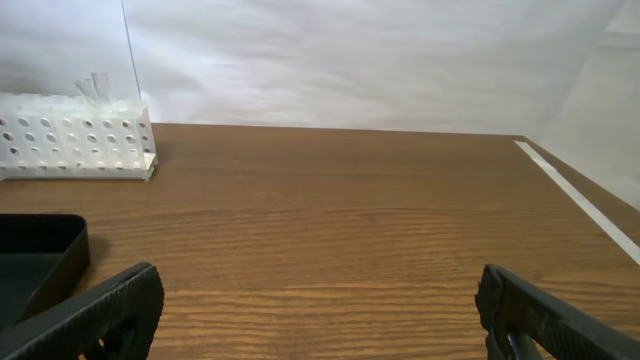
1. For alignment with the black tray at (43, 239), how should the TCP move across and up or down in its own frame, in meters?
Left 0.262 m, down 0.118 m.
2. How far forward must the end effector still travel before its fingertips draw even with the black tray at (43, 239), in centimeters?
About 16.6 cm.
